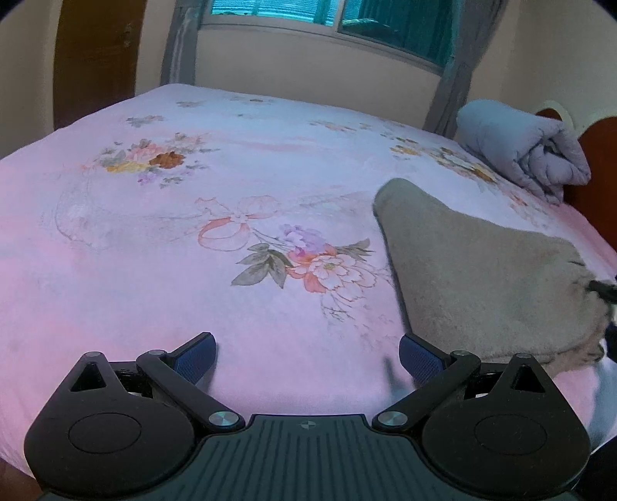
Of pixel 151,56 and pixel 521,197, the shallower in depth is pixel 521,197.
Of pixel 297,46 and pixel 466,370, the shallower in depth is pixel 466,370.
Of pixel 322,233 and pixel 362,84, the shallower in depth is pixel 322,233.
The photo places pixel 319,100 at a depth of 1.57 m.
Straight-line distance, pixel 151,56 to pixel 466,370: 2.06 m.
